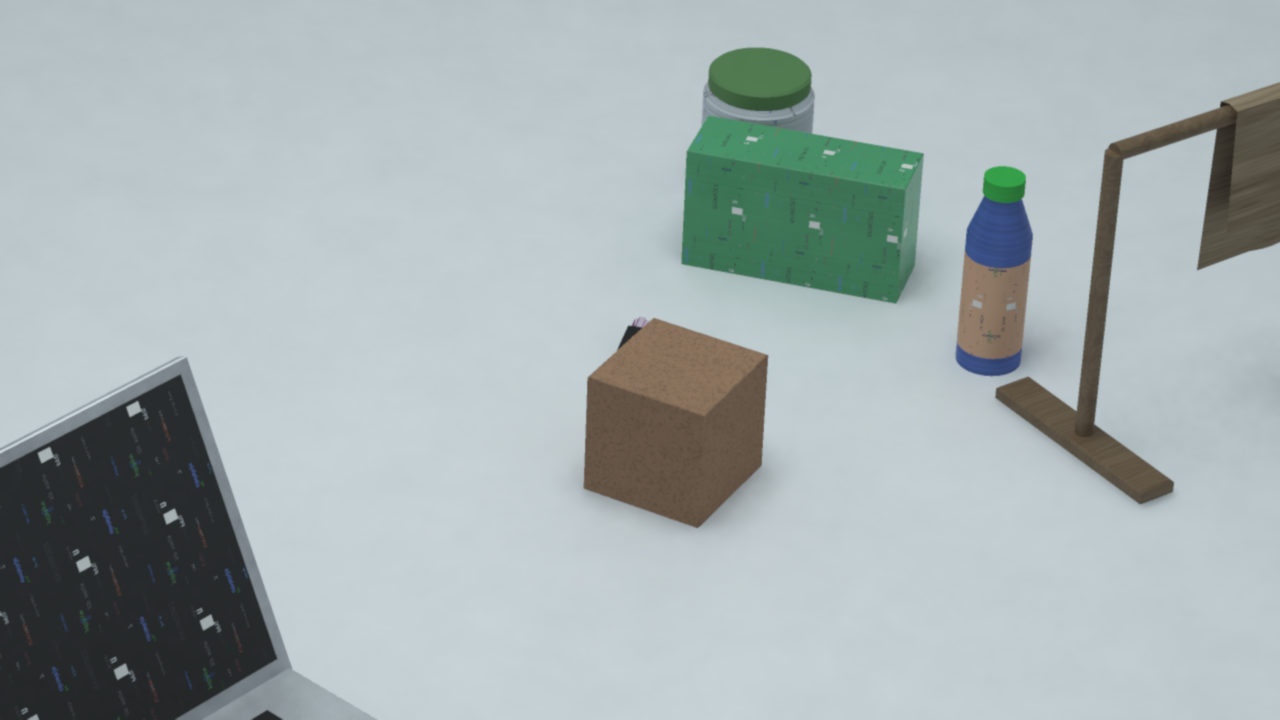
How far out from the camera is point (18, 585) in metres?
2.572

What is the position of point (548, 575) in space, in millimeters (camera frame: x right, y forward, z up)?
(-61, 2835, -144)

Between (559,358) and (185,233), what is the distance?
0.327m

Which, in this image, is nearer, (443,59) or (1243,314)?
(1243,314)

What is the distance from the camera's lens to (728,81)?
3.206 meters

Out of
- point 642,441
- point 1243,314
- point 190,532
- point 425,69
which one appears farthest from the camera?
point 425,69

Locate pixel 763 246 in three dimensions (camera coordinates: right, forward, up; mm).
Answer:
(92, 3155, 84)

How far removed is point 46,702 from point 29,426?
1.377ft

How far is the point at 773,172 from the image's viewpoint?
3120mm

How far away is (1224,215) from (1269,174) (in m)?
0.048

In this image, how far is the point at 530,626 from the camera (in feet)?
9.137

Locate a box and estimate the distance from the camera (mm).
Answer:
[675, 422], 2854 mm

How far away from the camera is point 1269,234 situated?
3.020 m

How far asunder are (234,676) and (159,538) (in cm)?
10.6

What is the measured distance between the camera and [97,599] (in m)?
2.613

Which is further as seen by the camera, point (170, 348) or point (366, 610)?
point (170, 348)

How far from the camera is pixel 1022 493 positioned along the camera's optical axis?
293.9 centimetres

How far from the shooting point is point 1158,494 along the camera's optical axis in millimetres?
2936
